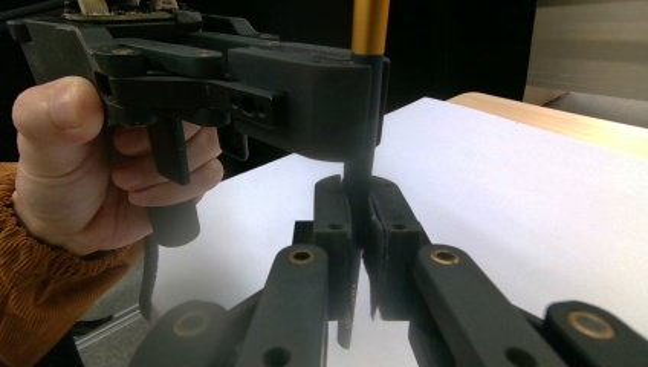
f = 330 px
So which is further, the spot at (155, 87) or the spot at (627, 201)?
(A) the spot at (155, 87)
(B) the spot at (627, 201)
Answer: B
So which is further, the spot at (63, 295) or the spot at (466, 86)?
(A) the spot at (63, 295)
(B) the spot at (466, 86)
Answer: B
So which is further, the spot at (63, 288) or the spot at (436, 116)?
(A) the spot at (63, 288)
(B) the spot at (436, 116)
Answer: B
